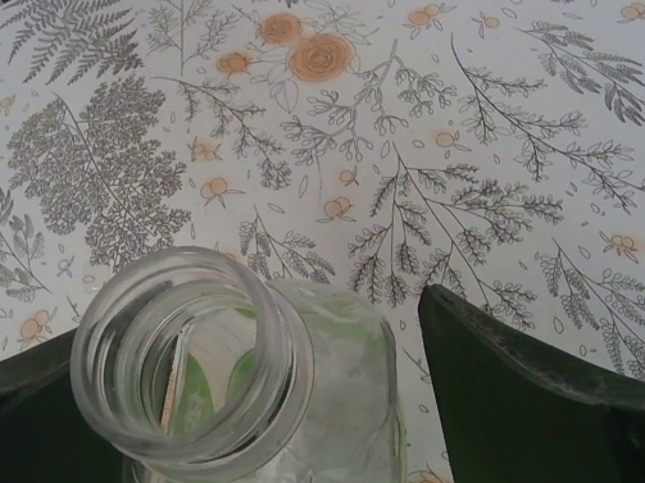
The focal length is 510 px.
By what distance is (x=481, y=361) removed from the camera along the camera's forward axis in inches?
3.95

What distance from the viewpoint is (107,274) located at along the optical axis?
260mm

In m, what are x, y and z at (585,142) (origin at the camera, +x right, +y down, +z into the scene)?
(0.130, -0.049, 0.252)

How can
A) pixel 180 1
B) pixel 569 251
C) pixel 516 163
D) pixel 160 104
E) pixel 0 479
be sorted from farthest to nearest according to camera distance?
pixel 180 1, pixel 160 104, pixel 516 163, pixel 569 251, pixel 0 479

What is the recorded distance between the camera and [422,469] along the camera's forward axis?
0.653 ft

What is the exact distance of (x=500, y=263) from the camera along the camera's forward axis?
23.1 centimetres

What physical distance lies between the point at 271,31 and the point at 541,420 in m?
0.305

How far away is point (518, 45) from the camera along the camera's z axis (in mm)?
286

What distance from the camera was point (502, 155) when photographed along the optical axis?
0.841 ft

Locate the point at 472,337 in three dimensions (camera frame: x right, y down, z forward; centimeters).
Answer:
(3.1, 2.0, 10.5)

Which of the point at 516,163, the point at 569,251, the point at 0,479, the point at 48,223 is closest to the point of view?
the point at 0,479

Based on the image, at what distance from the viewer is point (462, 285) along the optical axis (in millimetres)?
229

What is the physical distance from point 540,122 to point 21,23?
379 millimetres

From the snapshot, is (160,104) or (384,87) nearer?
(384,87)

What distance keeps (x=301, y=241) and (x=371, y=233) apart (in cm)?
3.4

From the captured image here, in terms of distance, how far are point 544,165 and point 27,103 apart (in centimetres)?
32.5

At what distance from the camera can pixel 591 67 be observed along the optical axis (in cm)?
27.2

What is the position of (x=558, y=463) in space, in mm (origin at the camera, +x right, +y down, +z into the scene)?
(33, 31, 71)

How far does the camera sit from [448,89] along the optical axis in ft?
0.920

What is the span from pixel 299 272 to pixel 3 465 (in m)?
0.185

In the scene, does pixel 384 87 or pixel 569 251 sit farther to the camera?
pixel 384 87

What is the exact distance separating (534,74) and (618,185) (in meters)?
0.077

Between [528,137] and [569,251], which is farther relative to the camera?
[528,137]
